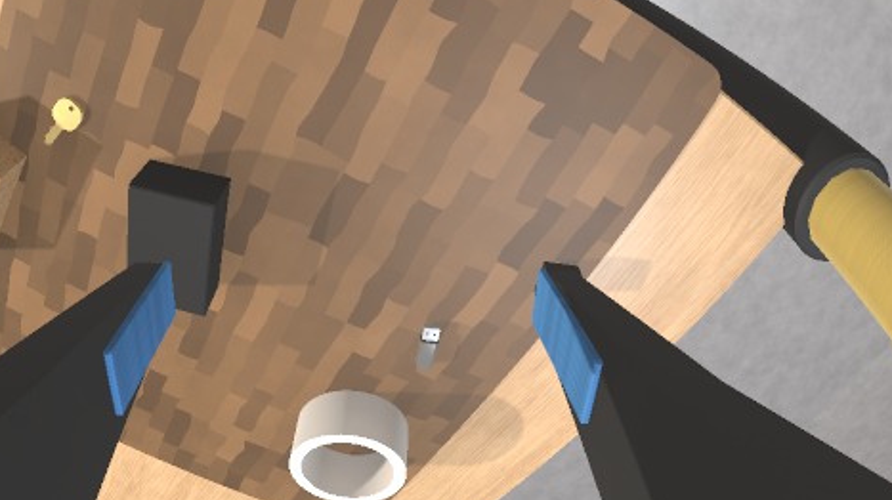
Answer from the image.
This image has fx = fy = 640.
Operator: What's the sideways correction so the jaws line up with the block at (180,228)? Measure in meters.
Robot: left: 0.113 meters
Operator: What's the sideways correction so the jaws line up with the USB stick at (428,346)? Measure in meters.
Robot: right: 0.051 meters
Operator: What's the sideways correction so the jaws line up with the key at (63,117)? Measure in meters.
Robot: left: 0.202 meters
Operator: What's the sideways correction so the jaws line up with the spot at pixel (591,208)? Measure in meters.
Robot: right: 0.155 meters
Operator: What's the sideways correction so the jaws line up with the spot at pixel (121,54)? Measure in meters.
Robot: left: 0.152 meters
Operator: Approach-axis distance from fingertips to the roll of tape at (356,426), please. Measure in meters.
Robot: 0.284 meters
